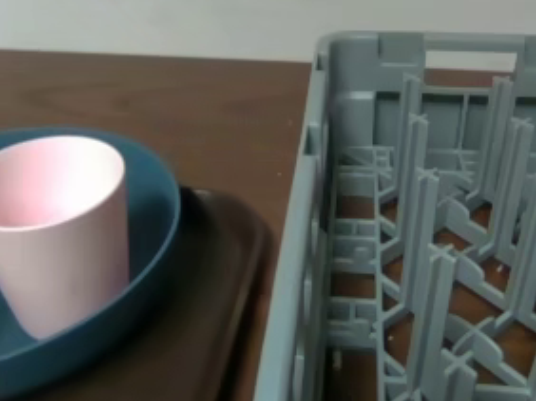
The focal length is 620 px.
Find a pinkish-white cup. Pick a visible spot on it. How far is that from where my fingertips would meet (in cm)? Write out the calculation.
Where the fingertips would meet: at (274, 374), depth ≈ 9.5 cm
Pinkish-white cup: at (42, 190), depth ≈ 31.2 cm
Ahead = object depth − fingertip depth = 31.2 − 9.5 = 21.7 cm
Right of the fingertips ≈ -11.8 cm
Down from the fingertips ≈ -1.3 cm
Distance = √(ahead² + right² + down²) = √(21.7² + (-11.8)² + (-1.3)²) = 24.7 cm
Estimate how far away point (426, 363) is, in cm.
26.5
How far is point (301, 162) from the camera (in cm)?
26.0
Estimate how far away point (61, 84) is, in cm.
57.5
